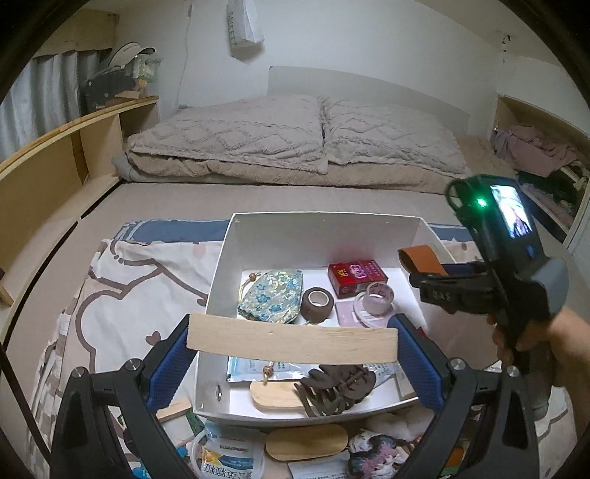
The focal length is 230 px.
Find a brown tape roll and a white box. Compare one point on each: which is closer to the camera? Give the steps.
Brown tape roll: pixel (316, 300), depth ≈ 31.0 cm
White box: pixel (261, 241), depth ≈ 34.3 cm
Depths: 31.0 < 34.3
Closer: brown tape roll
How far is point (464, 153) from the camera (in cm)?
79.9
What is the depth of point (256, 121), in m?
0.679
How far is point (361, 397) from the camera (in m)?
0.180
